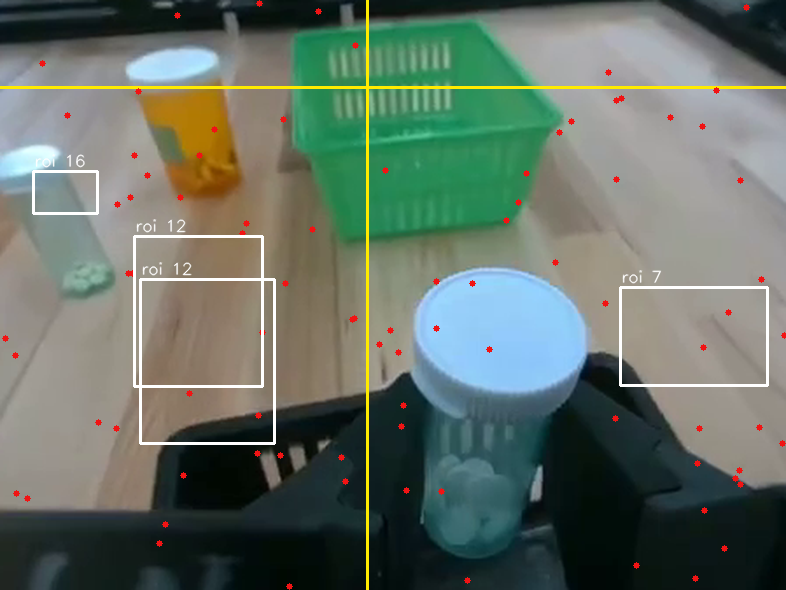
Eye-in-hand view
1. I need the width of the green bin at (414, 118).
That'd be about 11.4 cm.
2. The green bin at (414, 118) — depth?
About 36.3 cm from the camera.
